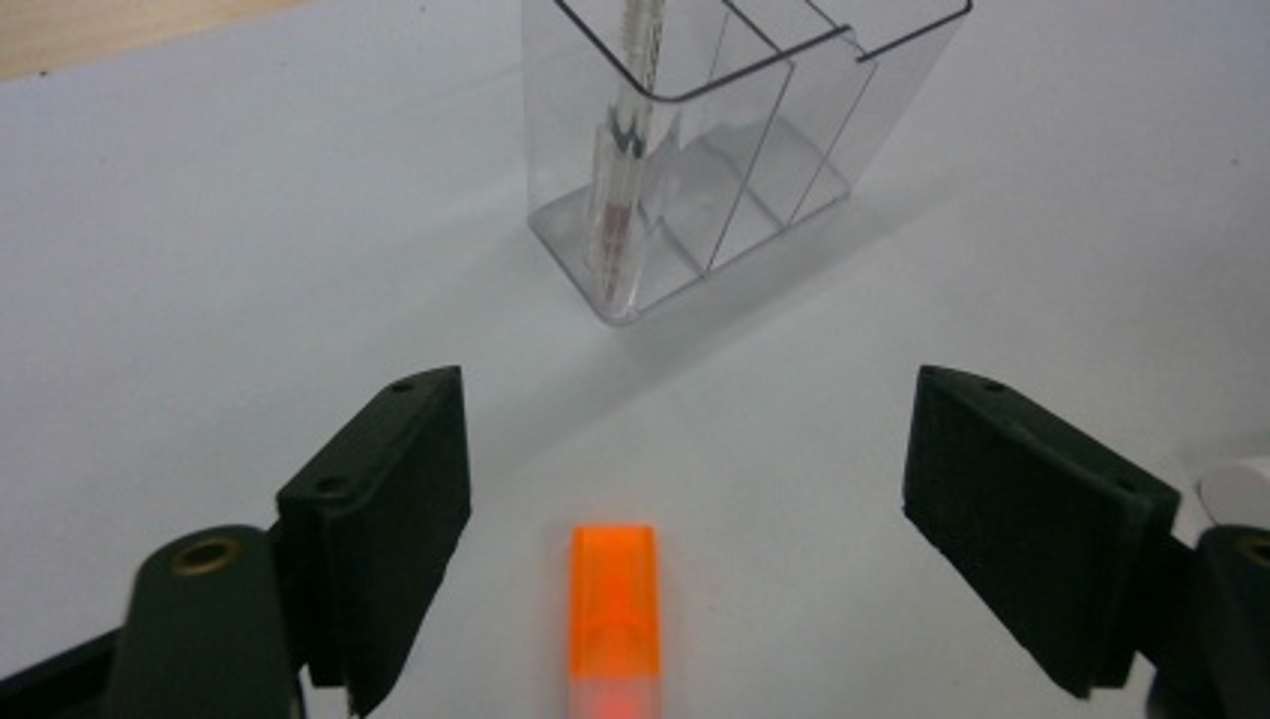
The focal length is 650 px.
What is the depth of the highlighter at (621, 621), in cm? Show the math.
Real size: about 2.4 cm
Opposite edges: (570, 621), (660, 621)
Size in the image = 660 - 570 = 90 px
Distance = focal length * real size / size in the image = 650 * 2.4 / 90 = 17.3 cm
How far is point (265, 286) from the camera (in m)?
0.22
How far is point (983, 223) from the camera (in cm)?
27.9
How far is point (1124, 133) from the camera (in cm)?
31.6
